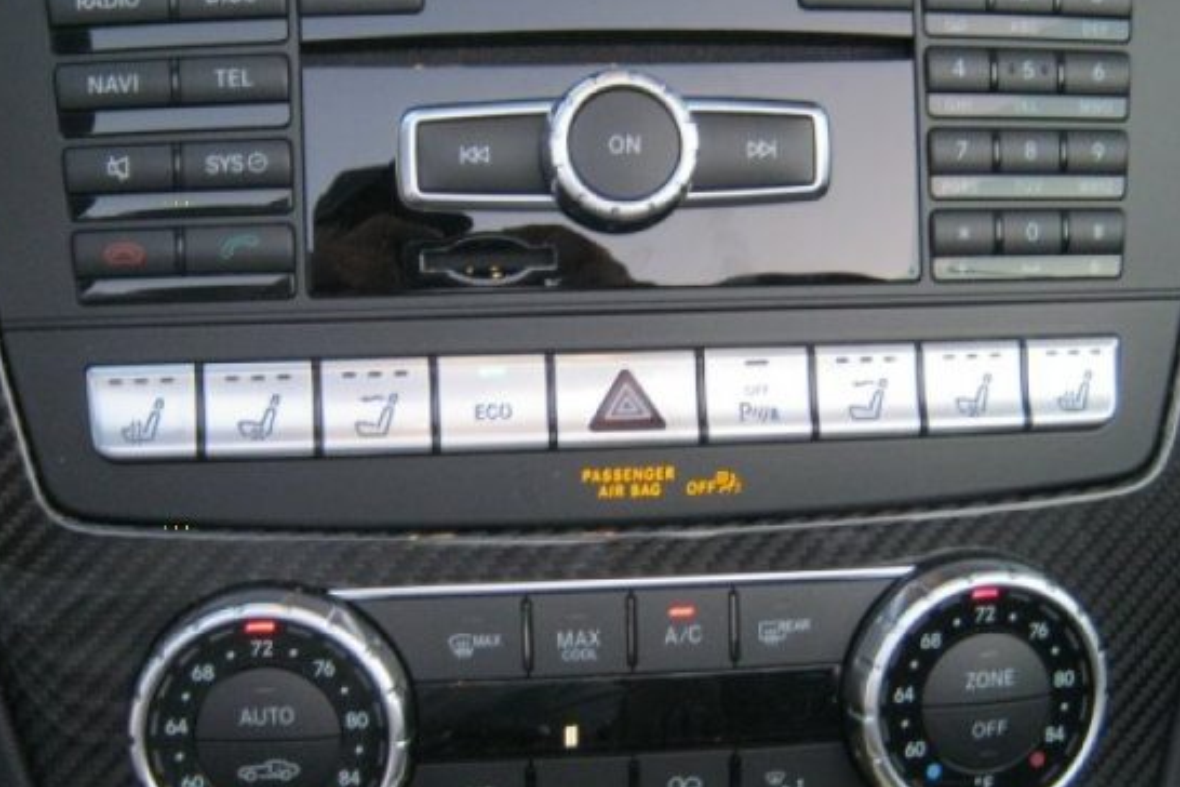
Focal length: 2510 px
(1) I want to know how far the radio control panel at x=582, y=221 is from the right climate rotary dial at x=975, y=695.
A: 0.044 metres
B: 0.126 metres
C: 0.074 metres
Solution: B
